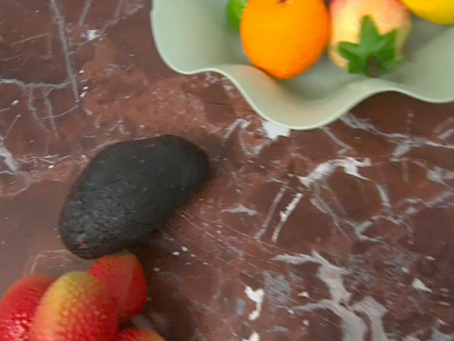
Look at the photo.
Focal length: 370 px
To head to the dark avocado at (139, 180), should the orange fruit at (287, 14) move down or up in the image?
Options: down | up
down
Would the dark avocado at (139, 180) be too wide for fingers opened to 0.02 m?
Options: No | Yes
Yes
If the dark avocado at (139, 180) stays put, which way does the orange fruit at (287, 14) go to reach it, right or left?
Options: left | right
left
